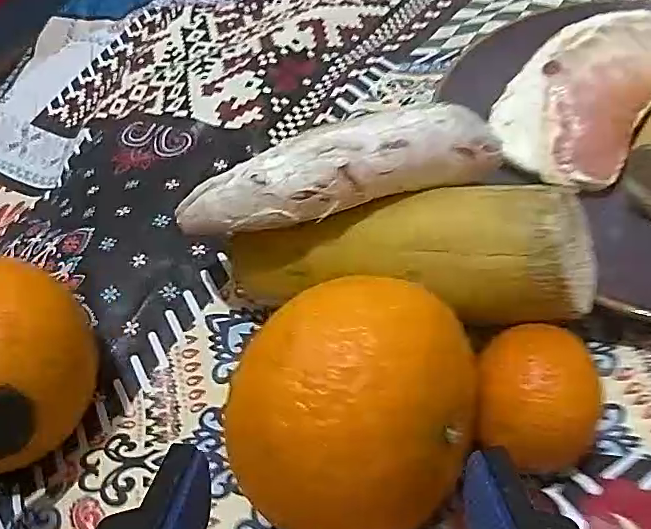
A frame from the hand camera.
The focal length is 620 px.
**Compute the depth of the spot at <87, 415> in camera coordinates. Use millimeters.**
179 mm.

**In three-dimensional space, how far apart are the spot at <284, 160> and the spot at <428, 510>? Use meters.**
0.095 m.

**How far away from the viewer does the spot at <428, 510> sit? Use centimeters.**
12.5 cm.

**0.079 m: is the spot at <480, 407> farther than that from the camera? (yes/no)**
Yes.

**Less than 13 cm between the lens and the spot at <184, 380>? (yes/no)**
No.

